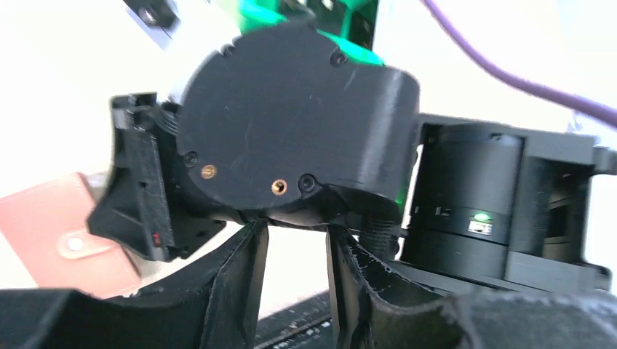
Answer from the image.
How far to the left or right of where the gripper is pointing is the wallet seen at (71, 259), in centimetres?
19 cm to the left
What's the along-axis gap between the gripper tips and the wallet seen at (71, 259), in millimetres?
35 mm
